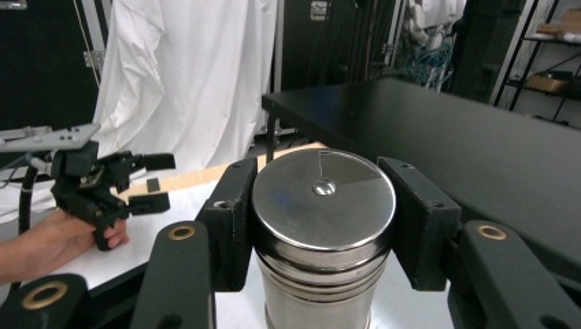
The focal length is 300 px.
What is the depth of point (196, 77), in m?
1.635
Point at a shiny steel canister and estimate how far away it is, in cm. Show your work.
Pixel: (324, 196)
Edge pixels: (254, 239), (387, 239)
Apparent span = 387 - 254 = 133 px
Actual span ≈ 3.4 cm
Distance = focal length * actual span / apparent span = 300 * 3.4 / 133 = 7.7 cm
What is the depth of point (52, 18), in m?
1.308
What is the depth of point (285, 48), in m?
1.879
